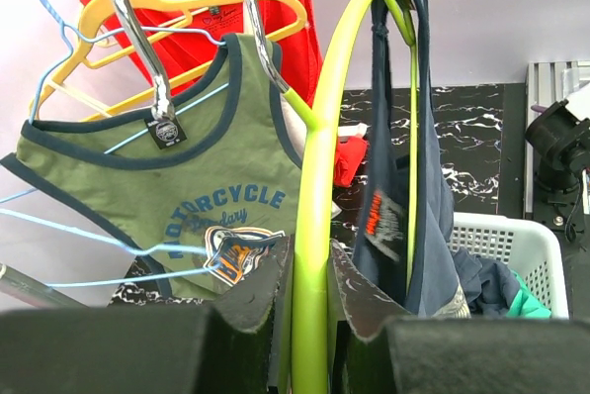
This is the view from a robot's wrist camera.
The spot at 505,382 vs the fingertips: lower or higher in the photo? Lower.
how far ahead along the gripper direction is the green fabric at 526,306 About 12 cm.
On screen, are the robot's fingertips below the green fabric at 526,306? No.
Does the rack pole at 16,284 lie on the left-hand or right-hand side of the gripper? Left.
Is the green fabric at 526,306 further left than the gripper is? No.
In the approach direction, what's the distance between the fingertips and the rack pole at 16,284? About 9 cm.
